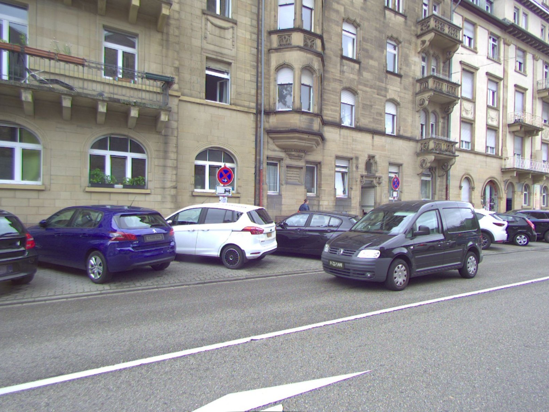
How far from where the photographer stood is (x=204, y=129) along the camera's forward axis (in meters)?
14.3

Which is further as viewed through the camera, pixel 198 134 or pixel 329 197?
pixel 329 197

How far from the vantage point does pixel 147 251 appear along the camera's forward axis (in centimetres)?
684

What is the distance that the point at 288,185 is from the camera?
54.2ft

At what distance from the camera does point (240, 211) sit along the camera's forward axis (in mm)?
8531

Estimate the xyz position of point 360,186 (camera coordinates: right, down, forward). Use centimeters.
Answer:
(534, -114, 2099)

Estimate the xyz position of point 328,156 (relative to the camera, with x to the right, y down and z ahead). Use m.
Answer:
(2.84, -2.52, 17.84)

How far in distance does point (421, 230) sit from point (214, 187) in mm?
6565

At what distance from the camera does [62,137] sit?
11176 mm

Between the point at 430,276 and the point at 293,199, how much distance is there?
367 inches

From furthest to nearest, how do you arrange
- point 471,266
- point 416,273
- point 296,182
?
point 296,182 > point 471,266 > point 416,273

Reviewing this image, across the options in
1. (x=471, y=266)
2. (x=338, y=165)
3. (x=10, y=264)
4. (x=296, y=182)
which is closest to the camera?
(x=10, y=264)

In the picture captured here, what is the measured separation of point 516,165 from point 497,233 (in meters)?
16.5

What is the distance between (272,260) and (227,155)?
292 inches

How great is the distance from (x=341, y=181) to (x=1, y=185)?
15217 mm

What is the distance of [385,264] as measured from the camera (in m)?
6.65

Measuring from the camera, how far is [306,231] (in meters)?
10.2

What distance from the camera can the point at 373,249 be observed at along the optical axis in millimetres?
7071

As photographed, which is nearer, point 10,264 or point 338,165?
point 10,264

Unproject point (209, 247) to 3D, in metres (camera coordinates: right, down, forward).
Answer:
(-1.66, 1.03, 8.63)

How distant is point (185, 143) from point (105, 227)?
7765 millimetres

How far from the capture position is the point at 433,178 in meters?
22.8

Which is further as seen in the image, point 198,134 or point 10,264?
point 198,134
